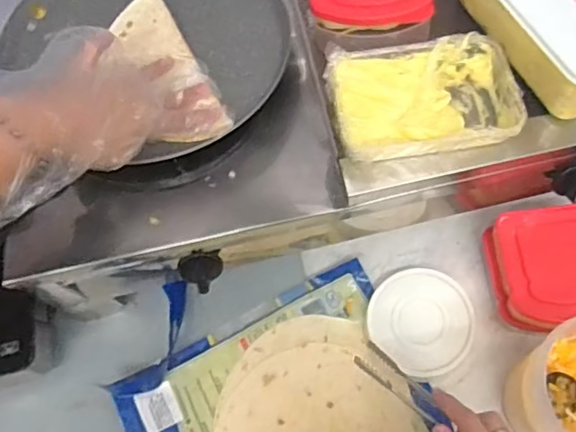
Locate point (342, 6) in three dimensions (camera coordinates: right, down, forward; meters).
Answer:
(0.054, -0.208, 0.540)

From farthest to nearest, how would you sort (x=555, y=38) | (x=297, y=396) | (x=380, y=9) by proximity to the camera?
(x=297, y=396)
(x=380, y=9)
(x=555, y=38)

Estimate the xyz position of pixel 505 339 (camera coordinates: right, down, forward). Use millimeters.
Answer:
(238, 135, 578)

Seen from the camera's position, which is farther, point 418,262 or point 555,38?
point 418,262

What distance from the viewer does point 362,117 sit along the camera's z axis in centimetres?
50.1

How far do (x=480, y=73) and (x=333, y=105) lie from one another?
0.523 ft

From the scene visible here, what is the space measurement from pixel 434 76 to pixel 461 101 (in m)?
0.04

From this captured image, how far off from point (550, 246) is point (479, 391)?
0.17m

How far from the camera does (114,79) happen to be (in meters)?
0.45

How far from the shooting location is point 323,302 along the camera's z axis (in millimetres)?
627

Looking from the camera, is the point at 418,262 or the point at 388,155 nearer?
the point at 388,155

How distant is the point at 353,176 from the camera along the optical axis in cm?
52.3

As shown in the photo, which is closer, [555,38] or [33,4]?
[555,38]

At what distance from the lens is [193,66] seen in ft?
1.77

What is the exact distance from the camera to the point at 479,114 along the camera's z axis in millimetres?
517

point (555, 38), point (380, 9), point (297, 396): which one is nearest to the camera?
point (555, 38)

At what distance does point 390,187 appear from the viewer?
518mm

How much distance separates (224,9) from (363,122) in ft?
0.70

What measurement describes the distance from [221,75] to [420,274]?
0.981 ft

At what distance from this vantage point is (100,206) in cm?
59.4

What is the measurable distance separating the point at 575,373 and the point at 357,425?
8.89 inches

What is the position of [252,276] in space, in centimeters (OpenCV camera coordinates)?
(-3.8, 7.0, 65.5)

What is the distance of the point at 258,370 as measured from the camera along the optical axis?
23.98 inches
